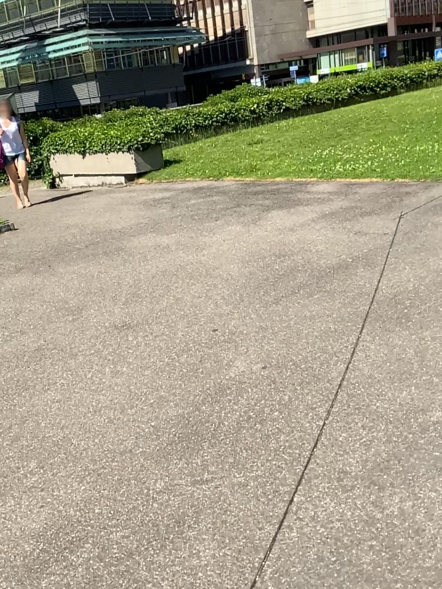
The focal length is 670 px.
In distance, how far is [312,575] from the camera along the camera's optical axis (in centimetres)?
198

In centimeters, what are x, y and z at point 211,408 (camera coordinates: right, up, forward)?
(-4, -51, 303)

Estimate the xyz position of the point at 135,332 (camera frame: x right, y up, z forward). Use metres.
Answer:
(-0.51, -0.23, 4.06)

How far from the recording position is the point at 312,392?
3032 millimetres

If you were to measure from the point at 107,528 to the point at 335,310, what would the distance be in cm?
206

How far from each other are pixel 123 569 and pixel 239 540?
0.37 metres

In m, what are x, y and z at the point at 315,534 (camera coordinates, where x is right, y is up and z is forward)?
(0.29, -0.74, 2.14)

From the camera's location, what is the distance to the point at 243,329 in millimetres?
3870

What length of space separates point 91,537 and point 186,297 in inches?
93.4

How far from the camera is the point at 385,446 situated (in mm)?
2552

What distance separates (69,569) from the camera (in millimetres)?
2145

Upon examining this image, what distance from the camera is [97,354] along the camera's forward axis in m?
3.81

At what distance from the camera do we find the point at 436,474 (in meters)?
2.35

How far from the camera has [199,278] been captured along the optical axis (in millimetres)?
4843

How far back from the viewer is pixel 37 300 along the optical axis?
4.87m

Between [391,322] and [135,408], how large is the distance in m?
1.46

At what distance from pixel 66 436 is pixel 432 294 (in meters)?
2.25
